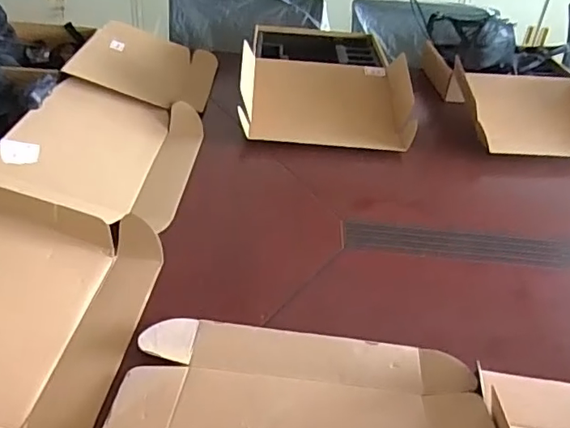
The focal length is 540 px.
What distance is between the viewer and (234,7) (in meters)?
1.666

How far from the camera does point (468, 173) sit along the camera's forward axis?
1.238m

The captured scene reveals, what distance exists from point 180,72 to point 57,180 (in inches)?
22.41

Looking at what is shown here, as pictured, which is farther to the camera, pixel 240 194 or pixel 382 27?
pixel 382 27

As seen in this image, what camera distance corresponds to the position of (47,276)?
2.662 feet

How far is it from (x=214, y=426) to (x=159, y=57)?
111.3 cm

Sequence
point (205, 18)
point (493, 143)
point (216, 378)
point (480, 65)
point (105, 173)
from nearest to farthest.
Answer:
1. point (216, 378)
2. point (105, 173)
3. point (493, 143)
4. point (480, 65)
5. point (205, 18)

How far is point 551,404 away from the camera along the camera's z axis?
67.0cm

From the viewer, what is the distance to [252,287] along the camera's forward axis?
842 millimetres

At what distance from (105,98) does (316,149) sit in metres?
0.488

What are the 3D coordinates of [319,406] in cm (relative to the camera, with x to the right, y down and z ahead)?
(4.3, 23.9, 67.0)

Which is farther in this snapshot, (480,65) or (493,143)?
(480,65)

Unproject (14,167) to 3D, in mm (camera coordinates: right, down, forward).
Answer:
(-470, -81, 950)

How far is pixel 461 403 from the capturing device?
66.6 cm

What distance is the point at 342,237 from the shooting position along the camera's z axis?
0.942m

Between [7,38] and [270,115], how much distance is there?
28.22 inches

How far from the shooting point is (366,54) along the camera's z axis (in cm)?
153.1

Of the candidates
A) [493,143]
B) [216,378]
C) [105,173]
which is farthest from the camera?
[493,143]

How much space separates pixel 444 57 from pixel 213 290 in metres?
1.020

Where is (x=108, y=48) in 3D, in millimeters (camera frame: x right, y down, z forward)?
(-470, -441, 1447)

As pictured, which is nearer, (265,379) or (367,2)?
(265,379)

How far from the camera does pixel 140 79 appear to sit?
133.0cm

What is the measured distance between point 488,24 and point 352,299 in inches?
35.36
